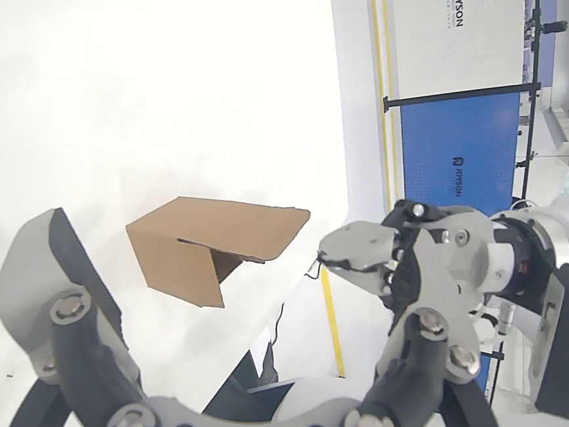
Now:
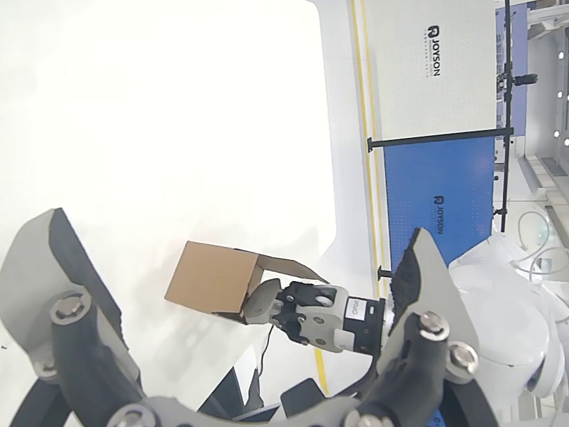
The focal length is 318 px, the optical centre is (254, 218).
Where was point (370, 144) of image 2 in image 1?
[386, 103]
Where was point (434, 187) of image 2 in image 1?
[454, 147]
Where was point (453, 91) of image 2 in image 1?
[476, 42]
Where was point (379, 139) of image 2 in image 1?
[396, 98]
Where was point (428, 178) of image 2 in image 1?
[447, 138]
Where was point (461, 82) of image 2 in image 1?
[486, 33]
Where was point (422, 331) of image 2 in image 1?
on the gripper
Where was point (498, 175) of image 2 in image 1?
[522, 130]
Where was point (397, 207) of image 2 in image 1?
[414, 169]
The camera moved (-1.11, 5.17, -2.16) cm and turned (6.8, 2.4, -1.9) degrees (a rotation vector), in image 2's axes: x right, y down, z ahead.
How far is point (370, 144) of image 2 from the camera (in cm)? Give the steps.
In image 1: (386, 103)
Lens distortion: small
Without the rotation = (386, 103) rotated by (-6.8, -2.4, 1.9) degrees = (369, 150)
Parallax in y = 150 − 144 = 6 px, too small to triangulate
Depth by eye ≈ 318.4 cm
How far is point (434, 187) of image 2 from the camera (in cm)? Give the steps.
In image 1: (454, 147)
Lens distortion: small
Without the rotation = (454, 147) rotated by (-6.8, -2.4, 1.9) degrees = (434, 193)
Parallax in y = 193 − 187 = 6 px, too small to triangulate
Depth by eye ≈ 298.0 cm
